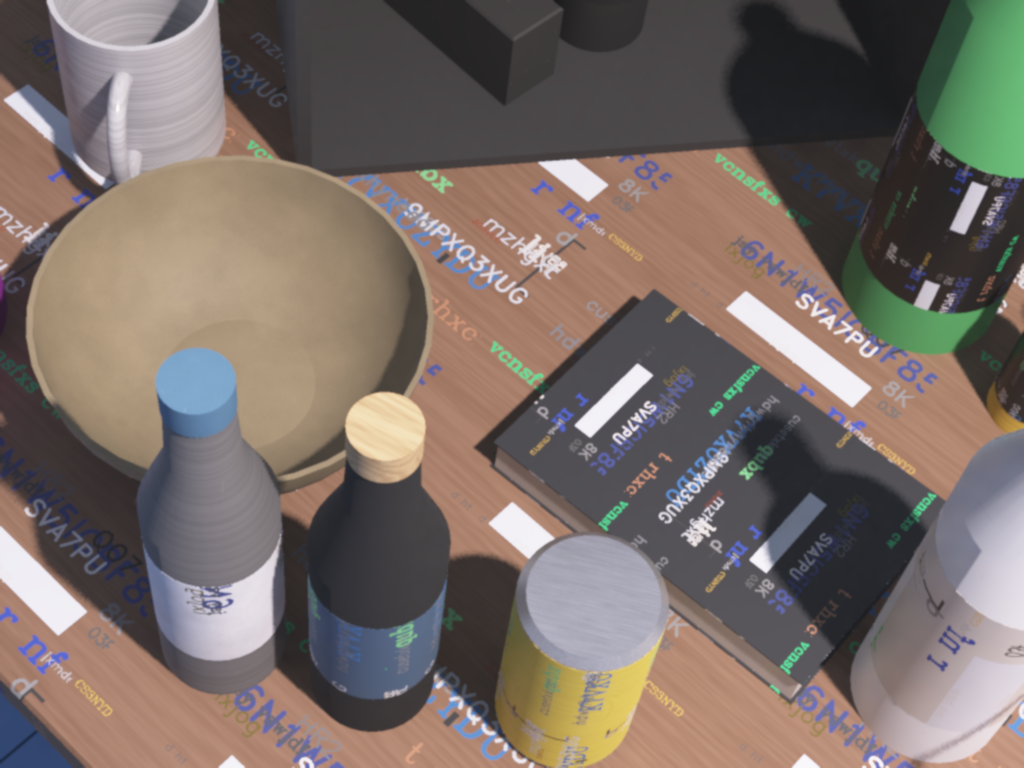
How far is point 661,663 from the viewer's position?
2.950 feet

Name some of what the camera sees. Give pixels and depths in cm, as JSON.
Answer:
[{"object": "mug", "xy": [140, 81], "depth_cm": 95.5}, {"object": "book", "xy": [722, 490], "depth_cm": 92.6}]

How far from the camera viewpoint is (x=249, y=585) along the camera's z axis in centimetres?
78.5

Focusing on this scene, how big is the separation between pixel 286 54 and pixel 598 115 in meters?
0.185

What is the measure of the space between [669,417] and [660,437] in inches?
0.53

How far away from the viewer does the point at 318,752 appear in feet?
2.820

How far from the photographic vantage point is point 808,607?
2.935ft

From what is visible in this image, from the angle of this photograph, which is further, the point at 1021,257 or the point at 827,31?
the point at 827,31

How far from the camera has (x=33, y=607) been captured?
0.887 metres

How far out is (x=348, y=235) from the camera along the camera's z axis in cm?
96.8

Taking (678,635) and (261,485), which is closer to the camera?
(261,485)

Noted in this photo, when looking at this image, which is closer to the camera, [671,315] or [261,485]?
[261,485]

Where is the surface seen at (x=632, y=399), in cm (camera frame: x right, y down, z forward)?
(6.3, 0.8, 95.1)

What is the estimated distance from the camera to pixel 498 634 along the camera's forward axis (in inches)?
35.43

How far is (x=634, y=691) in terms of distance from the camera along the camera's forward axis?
80.7cm

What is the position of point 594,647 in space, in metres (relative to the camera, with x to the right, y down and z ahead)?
(0.035, 0.110, 0.767)

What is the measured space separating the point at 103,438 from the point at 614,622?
28.8 centimetres

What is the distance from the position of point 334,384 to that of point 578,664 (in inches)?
10.19
